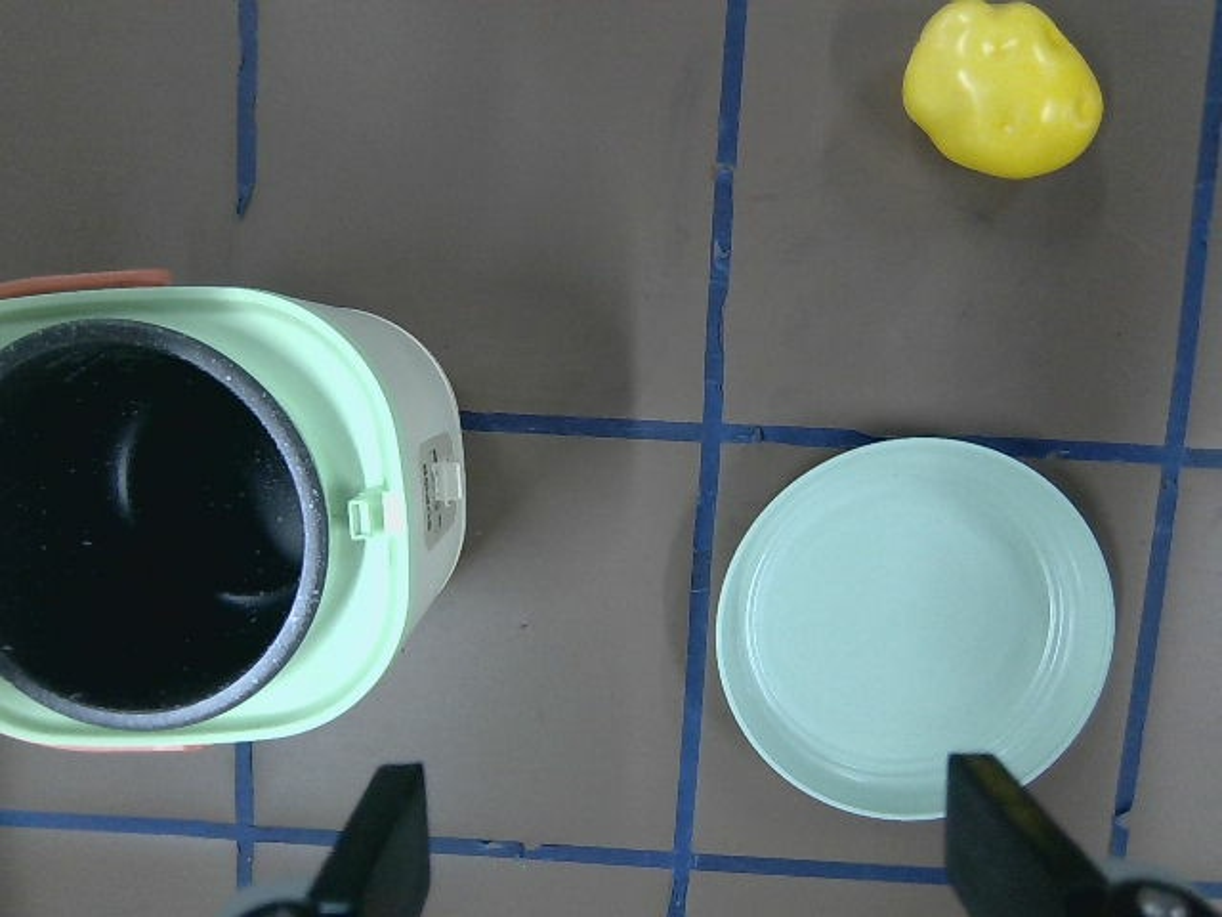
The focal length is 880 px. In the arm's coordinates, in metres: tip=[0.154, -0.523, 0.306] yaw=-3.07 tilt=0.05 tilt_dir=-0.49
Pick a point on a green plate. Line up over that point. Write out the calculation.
Green plate: at (913, 616)
Where the gripper would land: (662, 527)
Offset right in the image ≈ 0.132 m
Offset up in the image ≈ -0.049 m
Image right, in the arm's axes = (cos(yaw), sin(yaw)) = (cos(-3.07), sin(-3.07)) = (-0.997, -0.072)
Image up, in the arm's axes = (-sin(yaw), cos(yaw)) = (0.072, -0.997)
Move = offset right × image right + offset up × image up = 0.132 × (-0.997, -0.072) + (-0.049) × (0.072, -0.997) = (-0.135, 0.039) m
New position = tip + move = (0.154, -0.523) + (-0.135, 0.039) = (0.019, -0.484) m
Length of the move = √((-0.135)² + 0.039²) = 0.141 m
Already lined up (within 0.02 m)? 0.141 ≥ 0.02, so no
